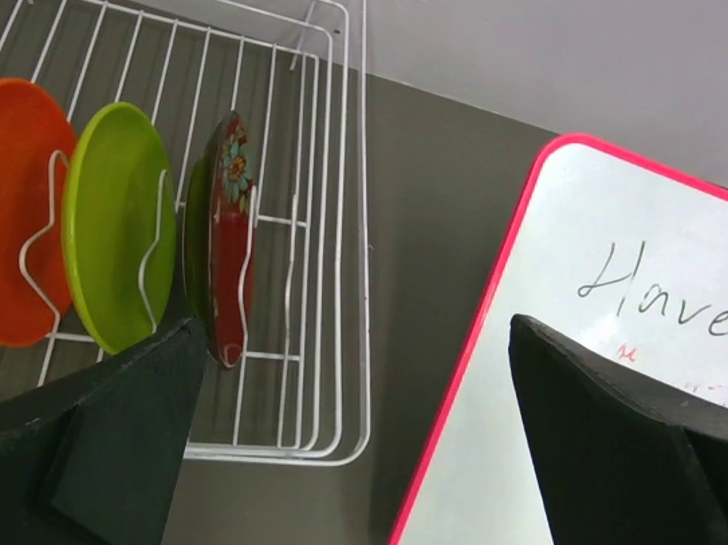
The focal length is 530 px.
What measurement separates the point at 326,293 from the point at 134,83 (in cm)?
24.3

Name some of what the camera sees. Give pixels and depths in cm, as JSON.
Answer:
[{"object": "rack", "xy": [300, 224], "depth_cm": 42.7}]

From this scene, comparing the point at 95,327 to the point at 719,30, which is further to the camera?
the point at 719,30

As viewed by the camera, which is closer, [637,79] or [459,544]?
[459,544]

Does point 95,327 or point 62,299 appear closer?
point 95,327

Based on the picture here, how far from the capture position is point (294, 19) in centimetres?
48.9

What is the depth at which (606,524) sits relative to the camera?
3.61 inches

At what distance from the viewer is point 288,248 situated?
1.392ft

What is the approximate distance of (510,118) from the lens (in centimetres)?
59.9

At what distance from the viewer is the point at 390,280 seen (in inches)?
17.65

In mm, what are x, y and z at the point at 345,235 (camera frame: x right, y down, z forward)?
(-16, -32, 450)

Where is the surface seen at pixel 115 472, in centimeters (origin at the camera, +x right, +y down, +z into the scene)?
(-4.6, 3.7, 9.6)

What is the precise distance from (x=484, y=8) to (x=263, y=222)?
28.7 centimetres

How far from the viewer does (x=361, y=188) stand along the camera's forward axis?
465mm

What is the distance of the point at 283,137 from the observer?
0.464 meters

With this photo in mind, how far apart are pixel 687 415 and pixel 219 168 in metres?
0.269

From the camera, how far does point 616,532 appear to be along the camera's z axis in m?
0.088

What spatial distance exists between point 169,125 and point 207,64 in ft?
0.261
